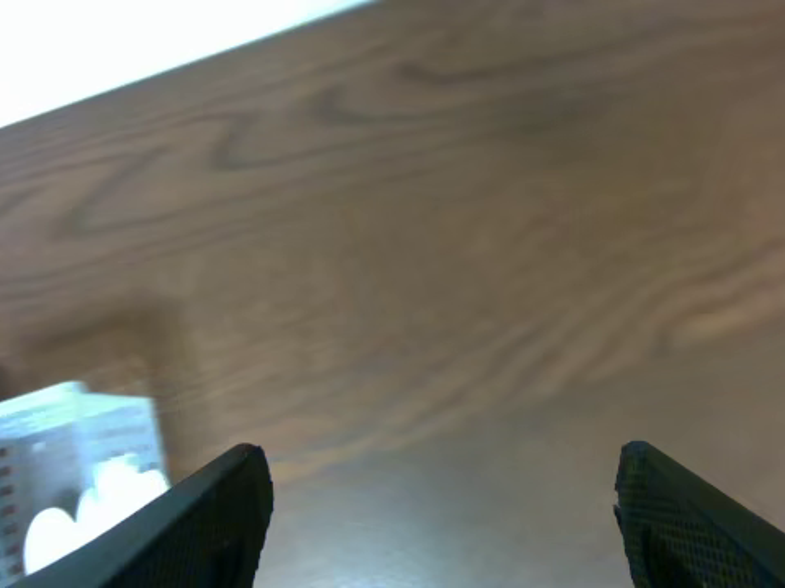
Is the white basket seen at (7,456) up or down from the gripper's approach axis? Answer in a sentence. Move the gripper down.
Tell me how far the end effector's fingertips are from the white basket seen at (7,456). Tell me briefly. Around 43.1 cm, I'd say.
